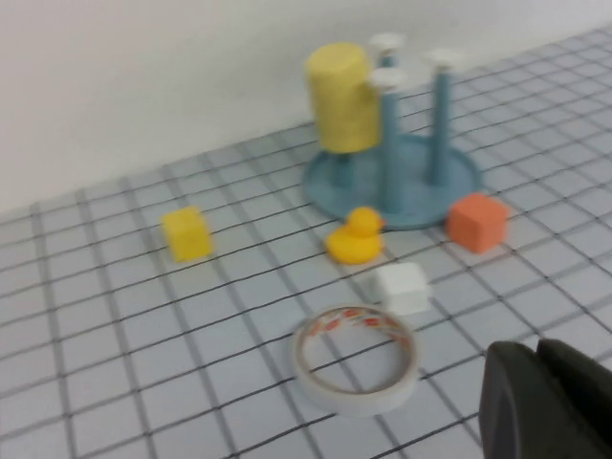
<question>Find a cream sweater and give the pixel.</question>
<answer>cream sweater not found</answer>
<question>Camera-to-stand range?</question>
<answer>61.2 cm</answer>
<question>camera to the cup near (343, 96) distance pls</question>
<answer>53.3 cm</answer>
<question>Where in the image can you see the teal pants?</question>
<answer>can't see any teal pants</answer>
